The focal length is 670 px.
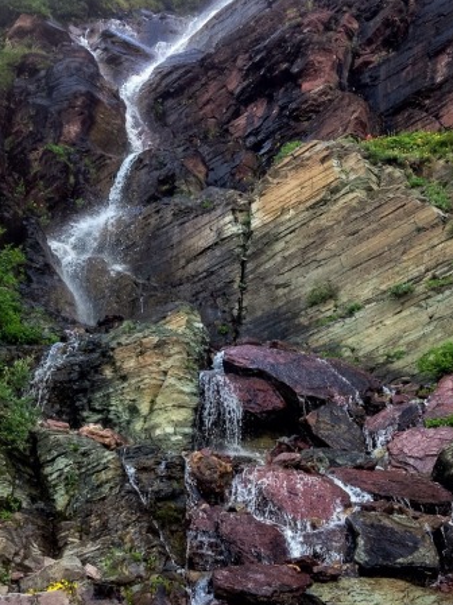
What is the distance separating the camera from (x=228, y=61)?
117 feet

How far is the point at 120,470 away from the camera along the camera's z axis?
32.6 ft

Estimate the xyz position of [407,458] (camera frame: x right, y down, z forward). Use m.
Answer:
(3.26, 2.81, 12.05)

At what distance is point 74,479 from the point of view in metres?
9.77

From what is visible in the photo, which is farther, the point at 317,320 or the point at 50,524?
the point at 317,320

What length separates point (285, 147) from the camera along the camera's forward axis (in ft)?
82.7

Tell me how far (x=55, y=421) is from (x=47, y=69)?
87.5 feet

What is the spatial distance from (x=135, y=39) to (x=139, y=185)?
20.8 m

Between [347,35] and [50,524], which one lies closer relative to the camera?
[50,524]

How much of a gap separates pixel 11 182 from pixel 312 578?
24093 millimetres

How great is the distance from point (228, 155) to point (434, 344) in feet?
55.4

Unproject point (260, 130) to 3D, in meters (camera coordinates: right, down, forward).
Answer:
(1.53, -7.72, 30.53)

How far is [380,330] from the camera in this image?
17.0m

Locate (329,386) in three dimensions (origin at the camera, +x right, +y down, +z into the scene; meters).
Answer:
(2.28, 1.85, 14.85)

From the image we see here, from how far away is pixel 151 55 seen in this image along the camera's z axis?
4407cm

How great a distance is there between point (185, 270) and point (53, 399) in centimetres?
893

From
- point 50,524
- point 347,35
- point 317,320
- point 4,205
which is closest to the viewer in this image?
point 50,524

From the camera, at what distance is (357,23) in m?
32.8

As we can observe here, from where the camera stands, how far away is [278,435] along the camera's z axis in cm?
1433

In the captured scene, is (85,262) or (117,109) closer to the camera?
(85,262)

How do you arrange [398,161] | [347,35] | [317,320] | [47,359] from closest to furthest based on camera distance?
[47,359] < [317,320] < [398,161] < [347,35]

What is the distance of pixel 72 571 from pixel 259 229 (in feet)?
49.8

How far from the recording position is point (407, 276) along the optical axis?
57.3 feet
